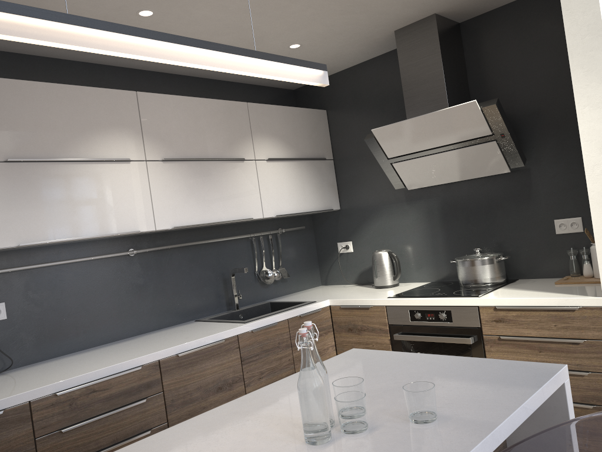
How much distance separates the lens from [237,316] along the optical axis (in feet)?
11.5

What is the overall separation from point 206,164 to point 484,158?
170 centimetres

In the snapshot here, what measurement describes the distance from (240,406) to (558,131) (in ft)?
7.96

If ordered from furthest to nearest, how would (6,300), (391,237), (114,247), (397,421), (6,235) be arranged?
1. (391,237)
2. (114,247)
3. (6,300)
4. (6,235)
5. (397,421)

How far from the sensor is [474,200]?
3.36 meters

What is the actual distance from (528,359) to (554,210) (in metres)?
0.93

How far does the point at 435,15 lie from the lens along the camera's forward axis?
310cm

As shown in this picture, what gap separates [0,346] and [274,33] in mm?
2238

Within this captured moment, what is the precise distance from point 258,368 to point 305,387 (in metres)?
1.87

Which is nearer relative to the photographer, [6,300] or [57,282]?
[6,300]

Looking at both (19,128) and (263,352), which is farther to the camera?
(263,352)

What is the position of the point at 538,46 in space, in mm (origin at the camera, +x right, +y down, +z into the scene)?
(1369, -1033, 3009)

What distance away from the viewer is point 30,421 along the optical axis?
213 centimetres

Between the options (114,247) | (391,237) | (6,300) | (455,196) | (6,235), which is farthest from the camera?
(391,237)

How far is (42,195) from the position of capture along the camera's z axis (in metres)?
2.52

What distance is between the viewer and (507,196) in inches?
127

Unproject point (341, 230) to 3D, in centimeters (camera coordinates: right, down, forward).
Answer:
(32, 4, 414)

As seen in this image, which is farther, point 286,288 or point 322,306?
point 286,288

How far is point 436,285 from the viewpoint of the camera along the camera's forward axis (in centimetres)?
340

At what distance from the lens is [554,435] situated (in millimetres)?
1428

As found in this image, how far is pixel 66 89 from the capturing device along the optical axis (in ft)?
8.73

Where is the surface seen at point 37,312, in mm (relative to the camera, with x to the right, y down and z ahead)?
(-1387, 457, 2749)

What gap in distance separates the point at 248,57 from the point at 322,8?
1704 millimetres
